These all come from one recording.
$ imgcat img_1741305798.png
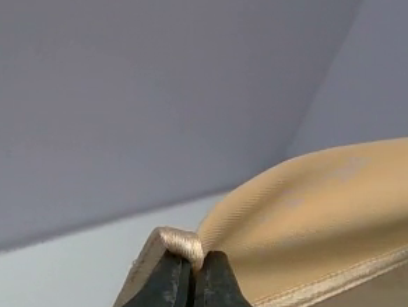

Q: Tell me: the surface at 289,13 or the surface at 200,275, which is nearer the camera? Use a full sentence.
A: The nearer to the camera, of the surface at 289,13 and the surface at 200,275, is the surface at 200,275.
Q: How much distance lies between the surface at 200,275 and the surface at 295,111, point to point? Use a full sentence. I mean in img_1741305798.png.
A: The surface at 295,111 lies at a distance from the surface at 200,275 of about 926 mm.
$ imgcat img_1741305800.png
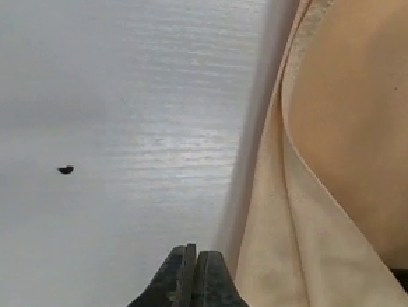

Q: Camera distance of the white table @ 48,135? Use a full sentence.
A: From the viewpoint of this photo, the white table @ 48,135 is 189 mm away.
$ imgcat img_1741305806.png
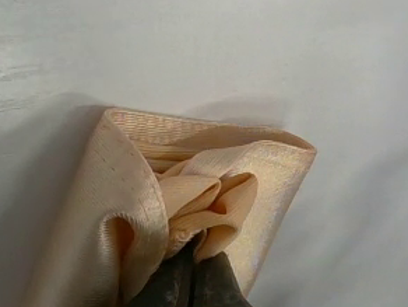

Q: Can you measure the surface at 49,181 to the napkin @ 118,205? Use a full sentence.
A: The distance from the surface at 49,181 to the napkin @ 118,205 is 15 mm.
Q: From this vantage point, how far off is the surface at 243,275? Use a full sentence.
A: In this image, the depth of the surface at 243,275 is roughly 174 mm.
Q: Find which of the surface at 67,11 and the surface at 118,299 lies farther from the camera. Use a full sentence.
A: Of the surface at 67,11 and the surface at 118,299, the camera is farther from the surface at 118,299.
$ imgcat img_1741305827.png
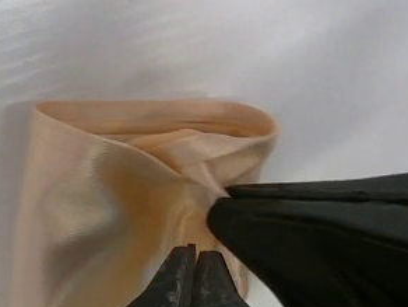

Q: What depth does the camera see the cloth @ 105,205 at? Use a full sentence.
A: In camera coordinates, the cloth @ 105,205 has a depth of 169 mm.
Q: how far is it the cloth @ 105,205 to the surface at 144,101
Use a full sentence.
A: The segment joining the cloth @ 105,205 and the surface at 144,101 has a length of 38 mm.
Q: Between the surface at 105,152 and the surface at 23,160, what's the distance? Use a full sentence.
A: The direct distance between the surface at 105,152 and the surface at 23,160 works out to 26 mm.
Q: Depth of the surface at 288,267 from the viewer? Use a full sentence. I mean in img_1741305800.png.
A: Measured from the camera, the surface at 288,267 is 230 mm away.
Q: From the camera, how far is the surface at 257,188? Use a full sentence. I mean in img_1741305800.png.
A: The surface at 257,188 appears at a camera distance of 220 mm.
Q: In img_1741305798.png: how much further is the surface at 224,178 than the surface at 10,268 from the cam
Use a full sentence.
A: Seen from the camera, the surface at 224,178 lies further off than the surface at 10,268 by about 256 mm.
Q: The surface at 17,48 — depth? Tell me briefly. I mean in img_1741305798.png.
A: The surface at 17,48 is at a depth of 612 mm.
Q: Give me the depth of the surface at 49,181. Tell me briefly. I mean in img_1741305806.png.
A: The surface at 49,181 is at a depth of 113 mm.
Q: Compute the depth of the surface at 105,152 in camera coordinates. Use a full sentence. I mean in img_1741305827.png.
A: The picture puts the surface at 105,152 at a depth of 164 mm.
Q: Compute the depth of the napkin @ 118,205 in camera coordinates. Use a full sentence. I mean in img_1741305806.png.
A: The estimated depth of the napkin @ 118,205 from the camera is 112 mm.
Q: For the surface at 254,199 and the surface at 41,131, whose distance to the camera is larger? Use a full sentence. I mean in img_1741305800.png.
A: Comparing the surface at 254,199 with the surface at 41,131, the object at greater depth is the surface at 254,199.
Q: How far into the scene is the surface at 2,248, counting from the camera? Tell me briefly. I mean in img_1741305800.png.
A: The surface at 2,248 is at a depth of 196 mm.
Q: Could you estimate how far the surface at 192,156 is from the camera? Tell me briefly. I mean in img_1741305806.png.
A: The surface at 192,156 sits 140 mm from the camera.
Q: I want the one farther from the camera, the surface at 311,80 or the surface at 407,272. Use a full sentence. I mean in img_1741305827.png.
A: Depth comparison of the surface at 311,80 and the surface at 407,272: the farther is the surface at 311,80.
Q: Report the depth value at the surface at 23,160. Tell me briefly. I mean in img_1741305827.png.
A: The depth at the surface at 23,160 is 168 mm.
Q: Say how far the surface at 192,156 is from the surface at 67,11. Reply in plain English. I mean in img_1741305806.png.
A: Straight-line distance, the surface at 192,156 to the surface at 67,11: 52 mm.
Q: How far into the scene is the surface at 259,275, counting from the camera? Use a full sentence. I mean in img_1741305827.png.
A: The surface at 259,275 has a depth from the camera of 162 mm.
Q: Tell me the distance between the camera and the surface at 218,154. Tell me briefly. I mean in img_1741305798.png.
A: The depth of the surface at 218,154 is 964 mm.
